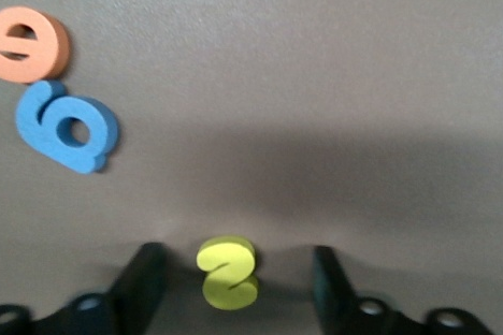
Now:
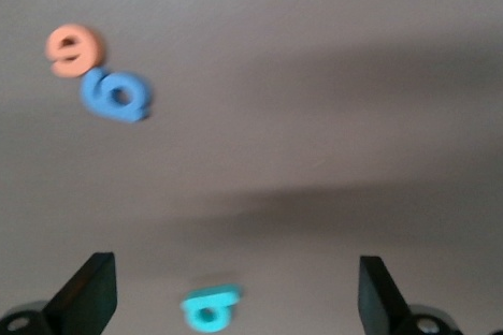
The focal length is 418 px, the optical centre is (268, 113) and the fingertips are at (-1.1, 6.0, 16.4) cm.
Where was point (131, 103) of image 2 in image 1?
[87, 146]
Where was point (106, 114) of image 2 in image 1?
[44, 151]
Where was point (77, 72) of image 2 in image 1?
[21, 78]
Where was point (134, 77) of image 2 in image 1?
[104, 110]
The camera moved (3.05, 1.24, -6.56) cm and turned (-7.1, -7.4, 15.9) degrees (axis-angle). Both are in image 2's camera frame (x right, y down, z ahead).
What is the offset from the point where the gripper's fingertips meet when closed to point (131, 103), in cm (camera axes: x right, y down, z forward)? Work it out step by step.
Match in image 1: (87, 146)
Lens distortion: small
With the camera's turn undone = (87, 146) rotated by (7.1, 7.4, -15.9) degrees = (157, 133)
Parallax in y = 133 - 103 = 30 px
Pixels from centre = 133 - 113 = 20 px
Depth = (focal length * move down - pixels from centre * move ahead) / parallax = (418 * 1.24 - 20 * (-6.56)) / 30 = (518.32 - (-131.2)) / 30 = 649.52 / 30 = 21.7 cm
Right of the camera = (x - centre x) * depth / focal length = (131 - 268) * 21.7 / 418 = -7.1 cm
Down from the camera = (y - centre y) * depth / focal length = (103 - 113) * 21.7 / 418 = -0.5 cm
Offset = (right, down, depth) - fingertips = (-7.1, -0.5, 21.7) - (-1.1, 6.0, 16.4) = (-6.0, -6.5, 5.3) cm
Would the fingertips close on that exact spot? no
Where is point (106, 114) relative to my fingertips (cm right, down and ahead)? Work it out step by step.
Match in image 1: (44, 151)
Lens distortion: small
With the camera's turn undone = (44, 151) rotated by (7.1, 7.4, -15.9) degrees = (121, 148)
Parallax in y = 148 - 114 = 34 px
Pixels from centre = 148 - 113 = 35 px
Depth = (focal length * move down - pixels from centre * move ahead) / parallax = (418 * 1.24 - 35 * (-6.56)) / 34 = (518.32 - (-229.6)) / 34 = 747.92 / 34 = 22.0 cm
Right of the camera = (x - centre x) * depth / focal length = (106 - 268) * 22.0 / 418 = -8.5 cm
Down from the camera = (y - centre y) * depth / focal length = (114 - 113) * 22.0 / 418 = 0.1 cm
Offset = (right, down, depth) - fingertips = (-8.5, 0.1, 22.0) - (-1.1, 6.0, 16.4) = (-7.4, -5.9, 5.6) cm
Would the fingertips close on that exact spot? no
